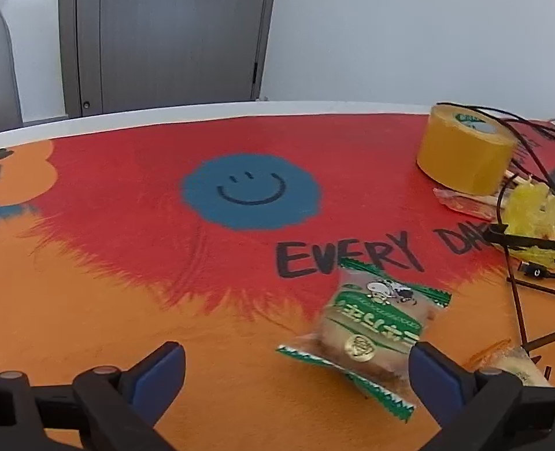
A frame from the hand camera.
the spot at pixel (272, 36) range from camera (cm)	171.6
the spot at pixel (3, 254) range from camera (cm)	21.9
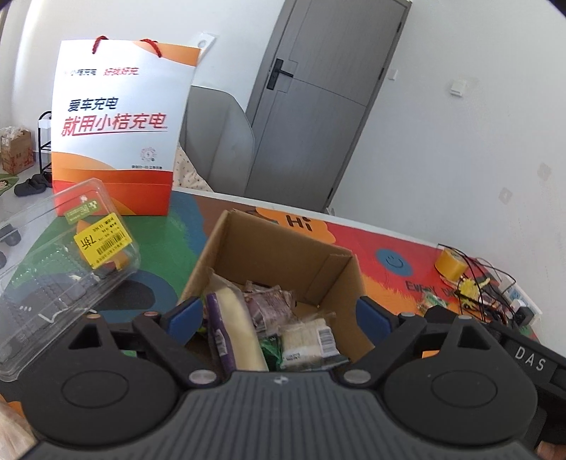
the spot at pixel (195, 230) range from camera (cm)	40.2
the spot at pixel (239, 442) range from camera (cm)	3.9
